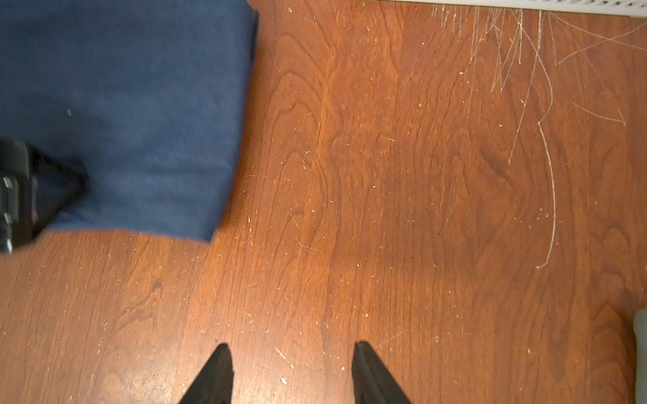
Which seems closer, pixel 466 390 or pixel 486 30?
pixel 466 390

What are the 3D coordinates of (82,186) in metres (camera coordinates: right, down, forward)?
(-0.208, -0.013, 0.216)

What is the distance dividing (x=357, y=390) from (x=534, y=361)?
0.643 feet

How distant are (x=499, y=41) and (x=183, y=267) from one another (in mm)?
339

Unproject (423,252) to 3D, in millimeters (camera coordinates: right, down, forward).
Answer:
(79, 38, 232)

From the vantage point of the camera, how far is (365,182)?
241 mm

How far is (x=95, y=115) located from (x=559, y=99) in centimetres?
40.9

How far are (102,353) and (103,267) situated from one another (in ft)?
0.21

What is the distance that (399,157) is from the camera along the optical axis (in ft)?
0.81

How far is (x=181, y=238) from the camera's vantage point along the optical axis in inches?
8.68

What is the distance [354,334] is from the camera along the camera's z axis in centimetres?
21.8

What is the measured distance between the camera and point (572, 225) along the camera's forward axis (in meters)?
0.24

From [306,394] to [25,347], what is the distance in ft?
0.78

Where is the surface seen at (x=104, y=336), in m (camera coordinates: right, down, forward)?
(-0.181, 0.104, 0.210)

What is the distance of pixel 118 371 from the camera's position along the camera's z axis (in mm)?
206

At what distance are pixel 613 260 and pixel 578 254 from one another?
25mm

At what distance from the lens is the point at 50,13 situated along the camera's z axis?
24.9cm

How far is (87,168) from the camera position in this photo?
0.22m

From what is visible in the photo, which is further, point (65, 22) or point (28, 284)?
point (65, 22)

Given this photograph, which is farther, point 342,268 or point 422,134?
point 422,134

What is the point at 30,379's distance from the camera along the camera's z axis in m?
0.20
